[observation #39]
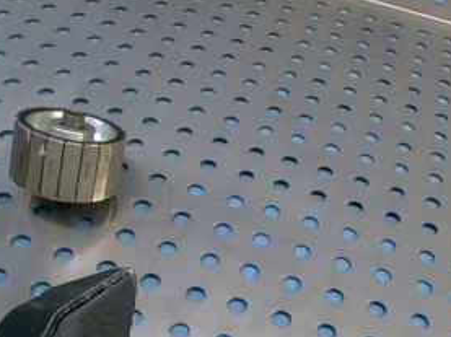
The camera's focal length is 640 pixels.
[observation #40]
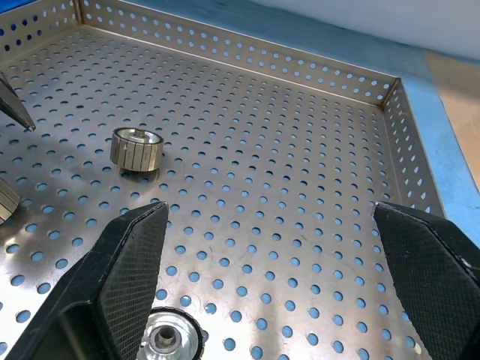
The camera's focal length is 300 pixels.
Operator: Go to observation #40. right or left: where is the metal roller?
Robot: Left.
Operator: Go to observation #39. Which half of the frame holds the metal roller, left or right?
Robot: Left.
